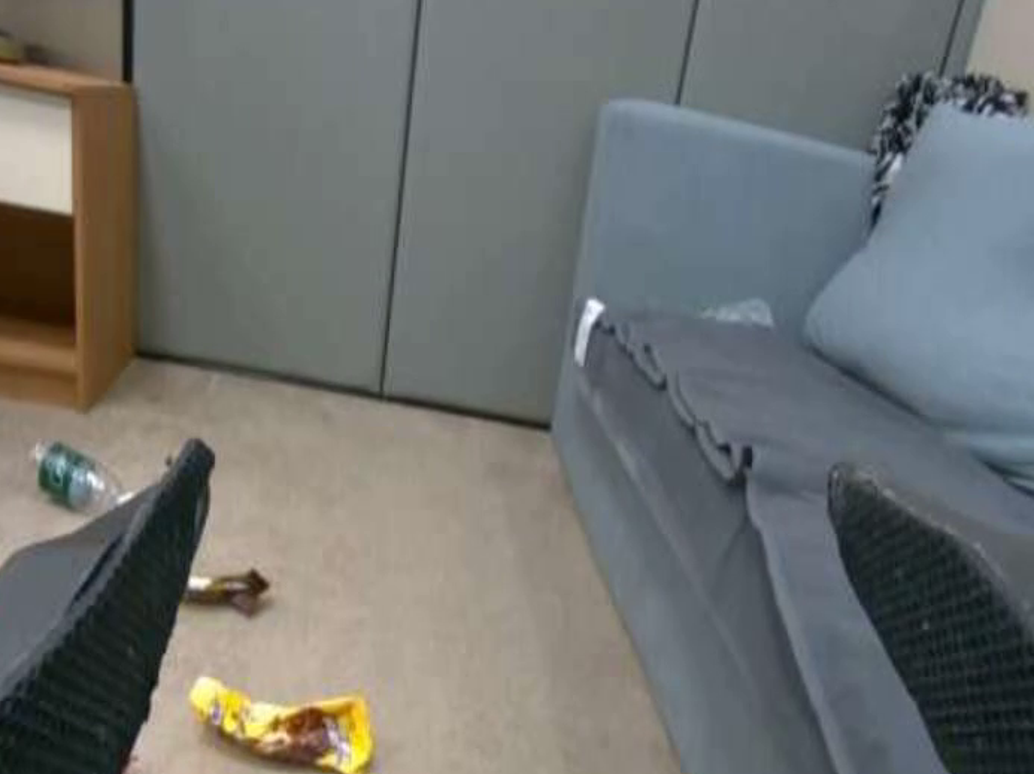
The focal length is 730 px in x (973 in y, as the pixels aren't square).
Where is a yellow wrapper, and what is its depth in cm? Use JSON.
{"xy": [324, 734], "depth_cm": 74.8}
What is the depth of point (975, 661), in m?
0.090
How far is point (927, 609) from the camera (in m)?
0.099
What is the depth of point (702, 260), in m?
1.450
